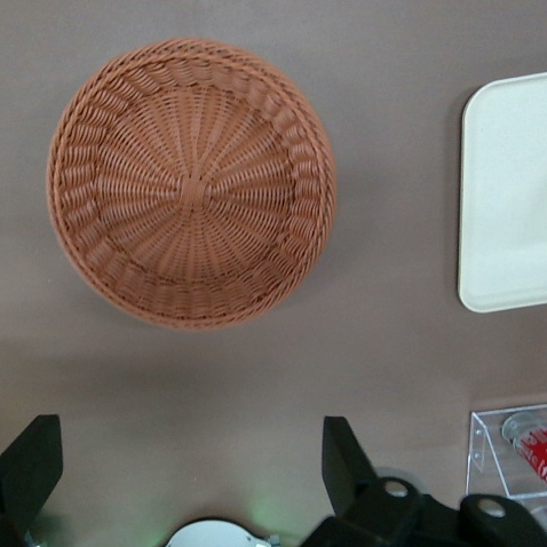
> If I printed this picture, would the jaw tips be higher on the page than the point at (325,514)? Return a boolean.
true
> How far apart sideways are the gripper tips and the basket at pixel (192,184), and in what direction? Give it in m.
left: 0.025
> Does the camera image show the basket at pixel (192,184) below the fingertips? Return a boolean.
false
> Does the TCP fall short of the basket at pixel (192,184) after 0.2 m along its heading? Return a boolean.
true
